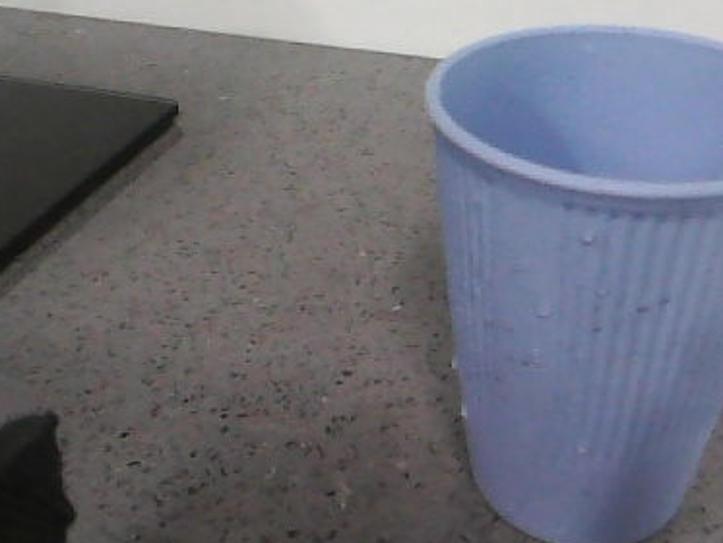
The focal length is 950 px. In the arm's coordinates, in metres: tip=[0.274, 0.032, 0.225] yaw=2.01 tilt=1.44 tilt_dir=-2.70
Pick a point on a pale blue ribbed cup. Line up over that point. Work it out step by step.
Pale blue ribbed cup: pixel (572, 134)
Where the gripper would land: below the picture
Error right in the picture ≈ 0.037 m
Error up in the picture ≈ 0.131 m
Picture right, in the arm's axes = (cos(yaw), sin(yaw)) = (cos(2.01), sin(2.01)) = (-0.425, 0.905)
Picture up, in the arm's axes = (-sin(yaw), cos(yaw)) = (-0.905, -0.425)
Move = error right · picture right + error up · picture up = 0.037 · (-0.425, 0.905) + 0.131 · (-0.905, -0.425) = (-0.134, -0.022) m
Goal = tip + move = (0.274, 0.032) + (-0.134, -0.022) = (0.140, 0.010) m
Distance to move = √((-0.134)² + (-0.022)²) = 0.136 m
Lined up before the move (within 0.02 m)? 0.136 ≥ 0.02, so no
